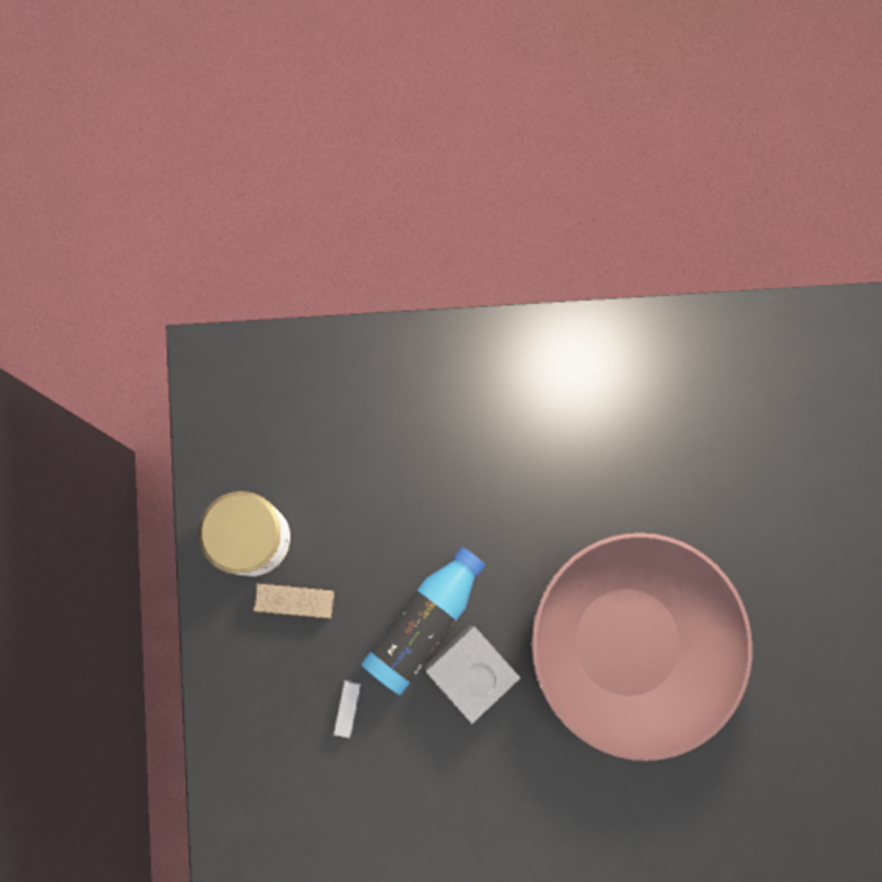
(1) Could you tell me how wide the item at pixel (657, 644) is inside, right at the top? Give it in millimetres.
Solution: 206
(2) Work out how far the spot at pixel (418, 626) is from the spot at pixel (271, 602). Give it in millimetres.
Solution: 145
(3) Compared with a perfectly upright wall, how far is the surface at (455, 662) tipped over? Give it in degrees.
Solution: 90
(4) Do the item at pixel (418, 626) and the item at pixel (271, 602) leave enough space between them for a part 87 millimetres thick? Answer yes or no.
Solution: No.
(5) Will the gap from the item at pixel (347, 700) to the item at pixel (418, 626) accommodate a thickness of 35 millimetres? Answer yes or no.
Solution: No.
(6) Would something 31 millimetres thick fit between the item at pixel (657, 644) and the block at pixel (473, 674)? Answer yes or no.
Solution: No.
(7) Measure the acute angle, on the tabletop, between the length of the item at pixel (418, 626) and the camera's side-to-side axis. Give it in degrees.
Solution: 53
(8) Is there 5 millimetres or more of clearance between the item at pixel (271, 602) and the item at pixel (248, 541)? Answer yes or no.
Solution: Yes.
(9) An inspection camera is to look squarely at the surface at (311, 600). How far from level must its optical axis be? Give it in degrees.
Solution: 90
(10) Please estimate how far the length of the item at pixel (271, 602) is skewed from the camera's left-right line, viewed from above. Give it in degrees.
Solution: 5
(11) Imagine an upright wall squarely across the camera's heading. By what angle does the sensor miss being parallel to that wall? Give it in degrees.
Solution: 80
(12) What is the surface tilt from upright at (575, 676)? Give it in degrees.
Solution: 63
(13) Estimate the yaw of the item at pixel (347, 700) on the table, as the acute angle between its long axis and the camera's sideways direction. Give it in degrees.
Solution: 79
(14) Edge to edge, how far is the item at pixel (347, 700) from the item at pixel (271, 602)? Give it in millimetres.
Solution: 62
